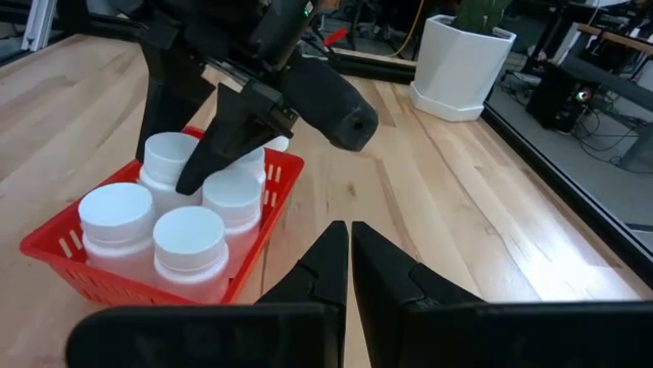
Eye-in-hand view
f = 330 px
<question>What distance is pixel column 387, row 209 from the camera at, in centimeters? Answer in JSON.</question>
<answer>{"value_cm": 33.9}</answer>
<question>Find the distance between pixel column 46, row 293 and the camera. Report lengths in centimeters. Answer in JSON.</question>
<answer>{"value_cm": 20.7}</answer>
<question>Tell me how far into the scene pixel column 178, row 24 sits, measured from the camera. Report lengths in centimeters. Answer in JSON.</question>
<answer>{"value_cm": 20.0}</answer>
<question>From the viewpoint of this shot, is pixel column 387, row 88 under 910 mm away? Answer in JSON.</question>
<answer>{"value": true}</answer>
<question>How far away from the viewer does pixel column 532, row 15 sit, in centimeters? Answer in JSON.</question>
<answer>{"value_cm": 371.8}</answer>
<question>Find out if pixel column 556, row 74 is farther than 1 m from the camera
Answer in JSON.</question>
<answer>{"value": true}</answer>
